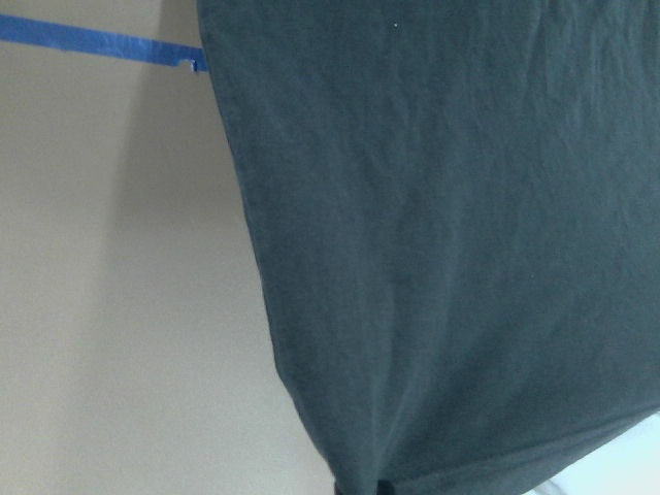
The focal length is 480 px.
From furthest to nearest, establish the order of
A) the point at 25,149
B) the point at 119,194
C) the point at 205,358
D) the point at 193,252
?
the point at 205,358, the point at 193,252, the point at 119,194, the point at 25,149

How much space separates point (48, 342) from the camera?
9.31 inches

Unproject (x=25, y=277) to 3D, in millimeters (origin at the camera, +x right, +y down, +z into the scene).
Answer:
(-142, 13, 223)

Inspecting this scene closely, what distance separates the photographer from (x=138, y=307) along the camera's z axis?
249mm

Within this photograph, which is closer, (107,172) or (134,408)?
(107,172)

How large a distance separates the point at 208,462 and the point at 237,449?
0.019 m

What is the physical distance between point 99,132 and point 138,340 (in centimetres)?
10.8

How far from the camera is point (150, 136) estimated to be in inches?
8.90

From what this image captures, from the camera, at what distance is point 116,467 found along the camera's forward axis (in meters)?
0.272

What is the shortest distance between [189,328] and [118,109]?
118 mm

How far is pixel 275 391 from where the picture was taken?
299 mm

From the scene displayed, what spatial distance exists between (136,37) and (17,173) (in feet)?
0.261

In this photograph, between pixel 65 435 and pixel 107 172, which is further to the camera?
pixel 65 435

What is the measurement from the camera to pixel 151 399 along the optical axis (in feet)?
0.879

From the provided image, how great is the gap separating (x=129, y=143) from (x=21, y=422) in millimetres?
153

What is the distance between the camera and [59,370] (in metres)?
0.243

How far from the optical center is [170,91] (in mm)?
223

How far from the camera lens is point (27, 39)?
196mm

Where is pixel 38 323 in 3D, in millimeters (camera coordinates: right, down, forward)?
(-141, 35, 232)

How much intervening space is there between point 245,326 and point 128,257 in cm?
7.6

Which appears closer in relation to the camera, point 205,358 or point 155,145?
point 155,145

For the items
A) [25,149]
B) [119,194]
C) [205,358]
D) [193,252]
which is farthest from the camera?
[205,358]

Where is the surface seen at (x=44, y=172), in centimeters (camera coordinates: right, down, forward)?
(-12.7, -3.5, 21.4)
